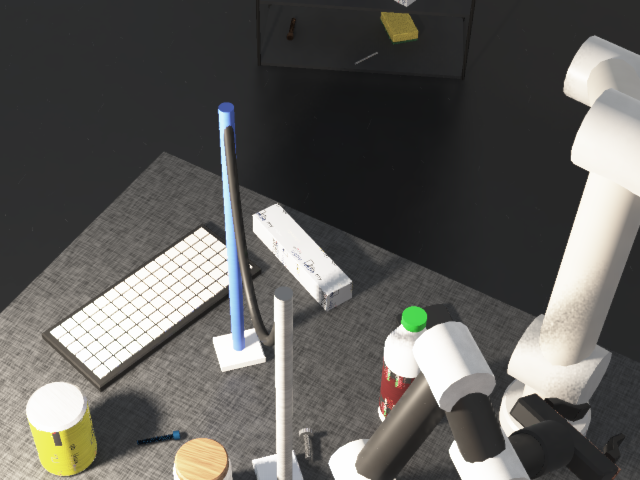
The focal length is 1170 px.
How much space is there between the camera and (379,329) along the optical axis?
166.0 centimetres

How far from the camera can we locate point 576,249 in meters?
1.310

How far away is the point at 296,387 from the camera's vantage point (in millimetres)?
1590

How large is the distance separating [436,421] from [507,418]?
33.8 cm

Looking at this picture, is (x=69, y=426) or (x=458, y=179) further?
(x=458, y=179)

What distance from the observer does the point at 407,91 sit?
294.2 cm

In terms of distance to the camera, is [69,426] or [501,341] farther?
[501,341]

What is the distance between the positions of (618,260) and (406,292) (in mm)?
458

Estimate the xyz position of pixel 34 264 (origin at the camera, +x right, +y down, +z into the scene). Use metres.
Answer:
(-0.619, 0.053, 2.529)

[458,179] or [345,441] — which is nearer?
[345,441]

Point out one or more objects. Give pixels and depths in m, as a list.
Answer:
- keyboard (145, 308): 1.656 m
- bolt (306, 437): 1.521 m

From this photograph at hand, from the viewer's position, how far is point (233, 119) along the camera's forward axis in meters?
1.302

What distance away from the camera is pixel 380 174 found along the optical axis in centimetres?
273.8

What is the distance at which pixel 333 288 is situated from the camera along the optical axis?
166.1 centimetres

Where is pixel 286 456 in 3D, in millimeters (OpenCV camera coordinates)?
(-40, 258, 1388)

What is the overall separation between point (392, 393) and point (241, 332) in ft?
0.754

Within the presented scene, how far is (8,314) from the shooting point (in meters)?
1.666

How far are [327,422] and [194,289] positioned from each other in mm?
287
